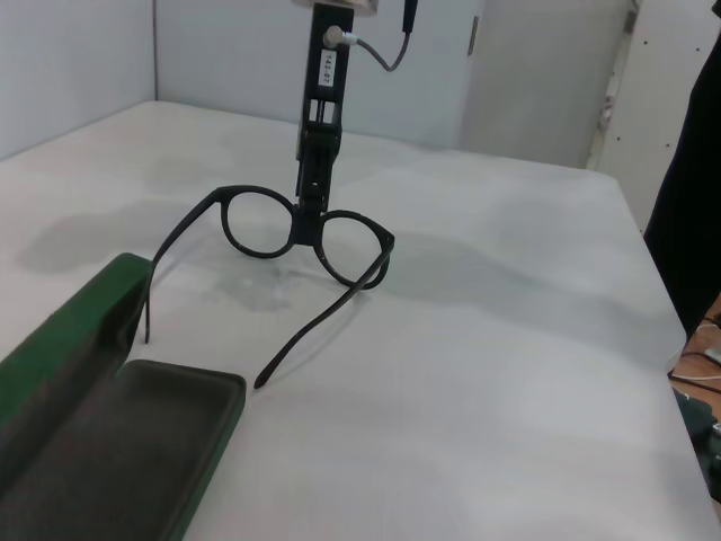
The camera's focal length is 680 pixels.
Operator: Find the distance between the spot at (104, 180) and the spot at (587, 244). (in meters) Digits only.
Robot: 0.443
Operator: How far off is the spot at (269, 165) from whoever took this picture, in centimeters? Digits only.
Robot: 73.0
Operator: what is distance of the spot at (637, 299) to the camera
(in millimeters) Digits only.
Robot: 529
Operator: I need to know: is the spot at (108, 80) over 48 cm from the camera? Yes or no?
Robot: Yes.
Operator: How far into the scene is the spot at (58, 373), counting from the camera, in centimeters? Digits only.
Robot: 25.2
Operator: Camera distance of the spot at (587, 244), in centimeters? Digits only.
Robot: 62.2
